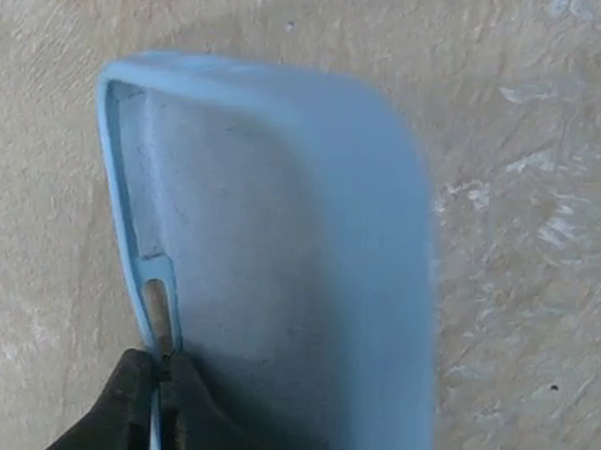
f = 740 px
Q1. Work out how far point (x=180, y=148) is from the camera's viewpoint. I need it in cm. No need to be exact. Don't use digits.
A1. Fourteen centimetres

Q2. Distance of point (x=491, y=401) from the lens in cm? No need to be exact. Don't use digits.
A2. Sixteen centimetres

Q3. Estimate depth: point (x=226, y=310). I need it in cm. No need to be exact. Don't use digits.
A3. Fourteen centimetres

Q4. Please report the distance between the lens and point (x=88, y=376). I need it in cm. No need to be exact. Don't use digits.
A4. Fifteen centimetres

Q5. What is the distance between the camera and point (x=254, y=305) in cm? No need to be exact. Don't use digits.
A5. Fourteen centimetres

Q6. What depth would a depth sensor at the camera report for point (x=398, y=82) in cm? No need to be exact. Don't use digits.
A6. Fourteen centimetres

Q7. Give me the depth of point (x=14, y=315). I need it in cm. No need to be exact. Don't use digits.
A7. Fourteen centimetres

